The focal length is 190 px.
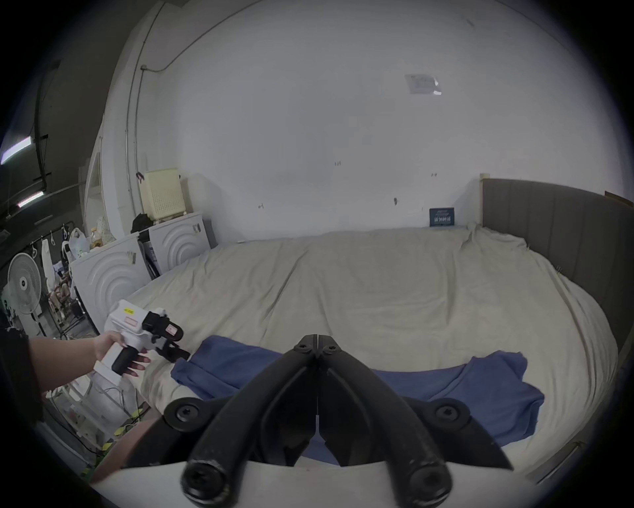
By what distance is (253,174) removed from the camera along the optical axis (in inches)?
51.58

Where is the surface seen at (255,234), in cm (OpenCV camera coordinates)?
(-51.1, -16.2, 149.3)

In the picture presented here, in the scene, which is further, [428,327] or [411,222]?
[411,222]

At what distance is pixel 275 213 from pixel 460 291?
1.260 m

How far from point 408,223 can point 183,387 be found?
51.25 inches

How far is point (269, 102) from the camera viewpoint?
1.058m

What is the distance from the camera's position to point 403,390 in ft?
0.717

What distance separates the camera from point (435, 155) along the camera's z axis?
0.899m

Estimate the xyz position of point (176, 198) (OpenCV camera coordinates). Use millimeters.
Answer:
(-1311, -523, 1386)

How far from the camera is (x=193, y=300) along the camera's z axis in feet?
1.961

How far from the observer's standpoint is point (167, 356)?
0.291 m

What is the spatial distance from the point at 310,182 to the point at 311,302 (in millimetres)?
939

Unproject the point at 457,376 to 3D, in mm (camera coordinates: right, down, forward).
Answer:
(222, 192, 199)

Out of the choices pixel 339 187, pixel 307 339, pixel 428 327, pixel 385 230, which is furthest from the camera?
pixel 339 187

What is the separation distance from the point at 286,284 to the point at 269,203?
0.913 m

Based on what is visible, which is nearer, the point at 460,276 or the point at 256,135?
the point at 460,276

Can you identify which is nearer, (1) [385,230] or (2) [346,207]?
(1) [385,230]

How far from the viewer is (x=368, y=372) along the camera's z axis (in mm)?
68

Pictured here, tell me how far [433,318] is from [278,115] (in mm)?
1451

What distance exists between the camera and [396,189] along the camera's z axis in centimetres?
105.6

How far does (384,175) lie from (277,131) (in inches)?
31.65

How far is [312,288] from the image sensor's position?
0.568m

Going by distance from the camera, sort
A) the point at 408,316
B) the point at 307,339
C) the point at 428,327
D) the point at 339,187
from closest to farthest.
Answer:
the point at 307,339 < the point at 428,327 < the point at 408,316 < the point at 339,187
